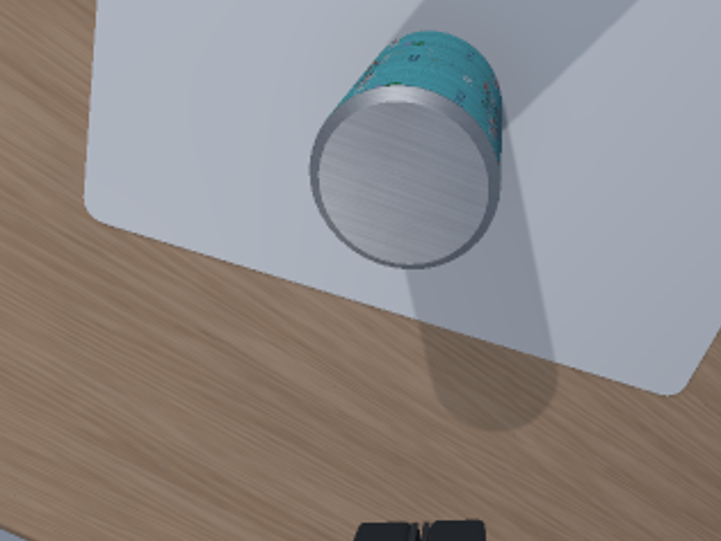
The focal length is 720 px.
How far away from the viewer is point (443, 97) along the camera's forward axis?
0.799 feet

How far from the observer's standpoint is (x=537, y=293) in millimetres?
397

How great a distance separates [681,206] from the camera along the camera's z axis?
360mm

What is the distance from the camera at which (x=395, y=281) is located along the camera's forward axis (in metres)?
0.41

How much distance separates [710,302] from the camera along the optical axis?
0.38m

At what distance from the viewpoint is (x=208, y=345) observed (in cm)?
45.4

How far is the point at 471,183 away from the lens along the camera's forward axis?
0.821 ft

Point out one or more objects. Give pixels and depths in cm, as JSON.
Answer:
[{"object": "can", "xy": [414, 154], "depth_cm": 25.0}]

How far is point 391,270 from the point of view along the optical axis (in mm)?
407
